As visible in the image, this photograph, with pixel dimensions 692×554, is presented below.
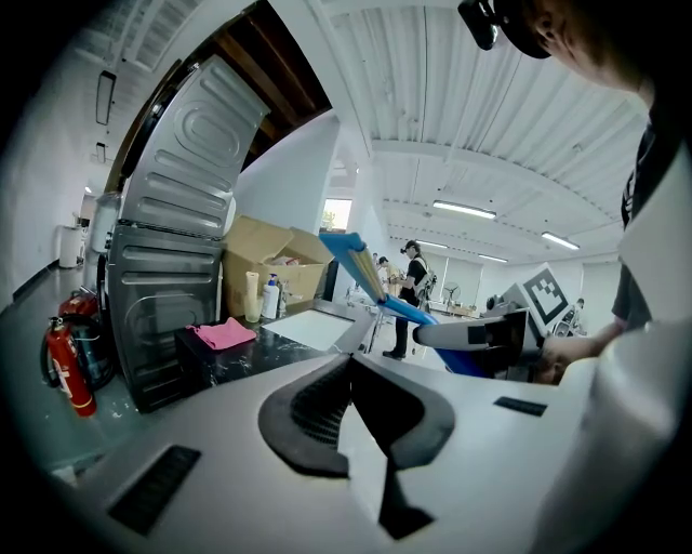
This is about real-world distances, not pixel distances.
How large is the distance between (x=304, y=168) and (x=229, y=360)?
171.7 cm

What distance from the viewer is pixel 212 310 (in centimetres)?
69.9

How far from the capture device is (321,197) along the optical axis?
1412 mm

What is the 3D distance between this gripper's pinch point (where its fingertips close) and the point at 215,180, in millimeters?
894

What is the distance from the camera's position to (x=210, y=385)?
280 millimetres

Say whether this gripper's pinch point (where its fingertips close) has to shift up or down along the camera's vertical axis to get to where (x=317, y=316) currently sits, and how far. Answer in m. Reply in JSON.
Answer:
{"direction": "down", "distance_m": 0.174}

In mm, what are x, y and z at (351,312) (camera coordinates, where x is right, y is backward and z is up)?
(42, -1076, -247)

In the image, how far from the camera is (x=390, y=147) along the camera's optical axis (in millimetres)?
1734

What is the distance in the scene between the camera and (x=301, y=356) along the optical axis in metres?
0.440

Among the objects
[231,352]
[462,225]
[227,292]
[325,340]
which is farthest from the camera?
[462,225]

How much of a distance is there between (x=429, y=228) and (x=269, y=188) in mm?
3602

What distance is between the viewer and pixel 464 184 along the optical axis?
2148 millimetres

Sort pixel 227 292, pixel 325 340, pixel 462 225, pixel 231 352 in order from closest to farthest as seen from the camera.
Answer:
pixel 231 352 < pixel 325 340 < pixel 227 292 < pixel 462 225

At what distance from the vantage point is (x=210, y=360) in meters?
0.301

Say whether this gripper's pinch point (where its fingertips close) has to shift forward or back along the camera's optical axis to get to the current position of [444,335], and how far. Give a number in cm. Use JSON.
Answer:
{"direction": "forward", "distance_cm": 5.1}

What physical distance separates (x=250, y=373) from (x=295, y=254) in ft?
3.444

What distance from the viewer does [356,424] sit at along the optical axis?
1026mm

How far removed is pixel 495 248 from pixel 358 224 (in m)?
3.819

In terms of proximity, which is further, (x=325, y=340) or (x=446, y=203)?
(x=446, y=203)

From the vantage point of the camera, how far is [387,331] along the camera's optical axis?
119.53 inches

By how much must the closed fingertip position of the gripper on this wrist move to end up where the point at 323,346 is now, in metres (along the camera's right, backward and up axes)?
(-0.083, -0.422, -0.193)

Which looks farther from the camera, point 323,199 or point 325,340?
point 323,199

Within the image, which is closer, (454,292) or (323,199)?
(323,199)

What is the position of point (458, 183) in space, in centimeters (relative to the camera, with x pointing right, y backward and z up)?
(188.0, -217.5, 152.9)

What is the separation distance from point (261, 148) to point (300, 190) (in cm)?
77.7

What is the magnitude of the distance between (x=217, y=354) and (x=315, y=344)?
0.998ft

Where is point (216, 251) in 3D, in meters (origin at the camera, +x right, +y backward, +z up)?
(-0.631, -0.675, 0.117)
